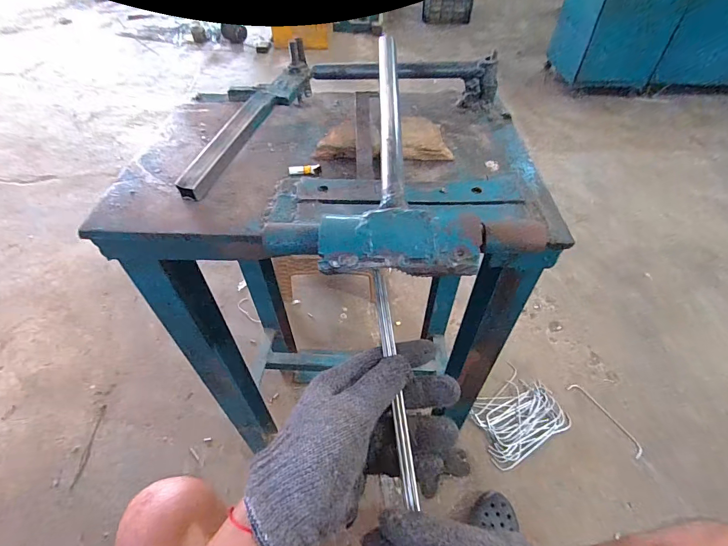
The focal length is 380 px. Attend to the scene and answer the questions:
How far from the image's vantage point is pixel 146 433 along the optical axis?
90.3 centimetres

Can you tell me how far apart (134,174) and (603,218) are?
163.4 centimetres

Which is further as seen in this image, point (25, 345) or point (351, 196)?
point (25, 345)

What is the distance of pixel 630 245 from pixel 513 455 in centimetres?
99.8

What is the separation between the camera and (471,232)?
0.267 meters

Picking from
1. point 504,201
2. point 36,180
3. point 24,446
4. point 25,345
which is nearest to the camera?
point 504,201

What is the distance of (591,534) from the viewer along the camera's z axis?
0.798 metres

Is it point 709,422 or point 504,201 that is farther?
point 709,422

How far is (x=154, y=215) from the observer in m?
0.337

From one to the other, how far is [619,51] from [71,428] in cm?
253.3

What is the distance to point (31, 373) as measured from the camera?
101.2cm

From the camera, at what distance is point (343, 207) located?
1.064 ft

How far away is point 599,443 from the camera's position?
891 millimetres

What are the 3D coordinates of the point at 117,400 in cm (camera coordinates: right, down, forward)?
(-62.9, 32.5, 95.6)

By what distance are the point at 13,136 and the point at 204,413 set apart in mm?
1679

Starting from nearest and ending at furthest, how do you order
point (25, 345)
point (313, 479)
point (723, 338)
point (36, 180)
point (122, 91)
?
point (313, 479) < point (25, 345) < point (723, 338) < point (36, 180) < point (122, 91)

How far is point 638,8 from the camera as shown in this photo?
5.324 ft

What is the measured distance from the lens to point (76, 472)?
85.7cm

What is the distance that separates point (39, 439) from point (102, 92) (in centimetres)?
190.3

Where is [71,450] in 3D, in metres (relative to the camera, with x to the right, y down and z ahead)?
(-0.686, 0.416, 0.879)

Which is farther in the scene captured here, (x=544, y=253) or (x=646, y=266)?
(x=646, y=266)

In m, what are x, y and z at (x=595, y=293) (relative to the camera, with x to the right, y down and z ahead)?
(0.747, 0.066, 1.210)

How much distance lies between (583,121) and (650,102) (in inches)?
11.88
